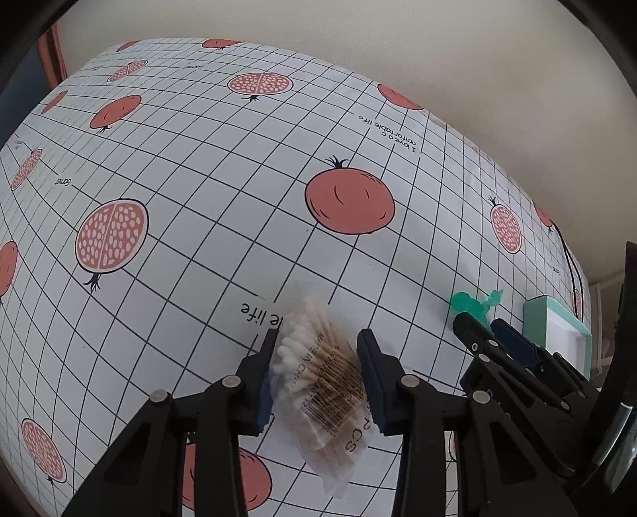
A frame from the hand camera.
> In terms of distance to the camera, which is greater: point 235,108 or point 267,444?
Point 235,108.
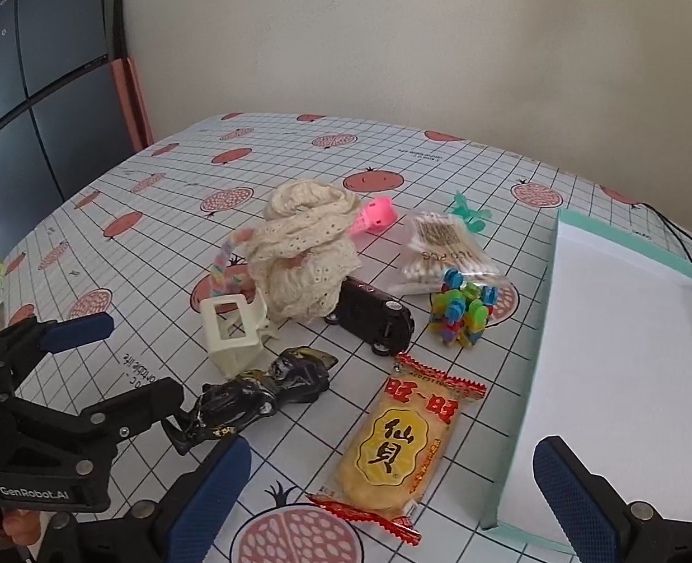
> In terms of distance to the camera, which is greater: point 418,100 or point 624,268?
Point 418,100.
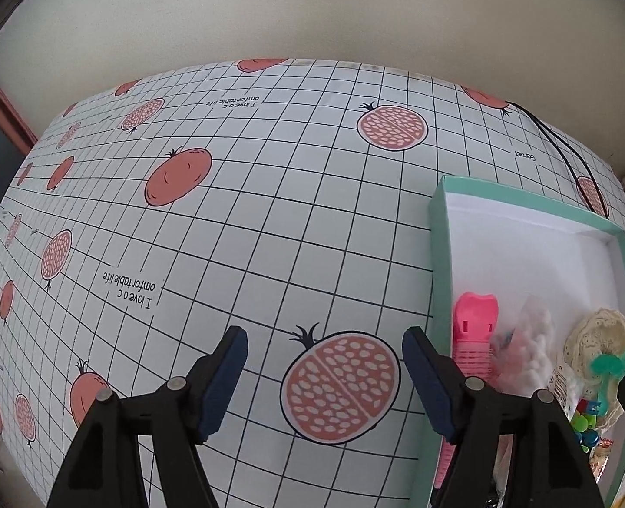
> In terms of distance to the camera, which is greater: point 320,342 or point 338,106?
Point 338,106.
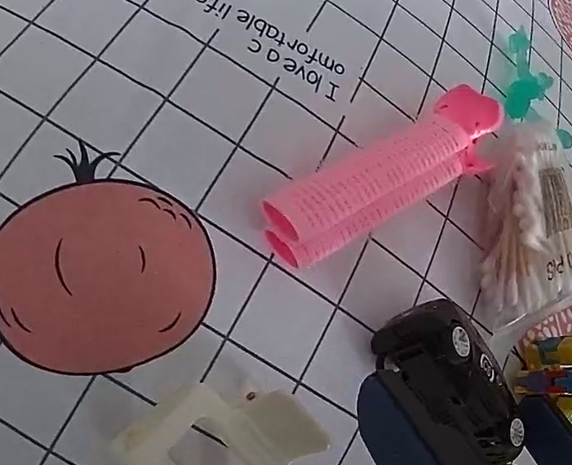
> In terms of distance to the camera, which is greater: point 489,45 or point 463,281?
Point 489,45.
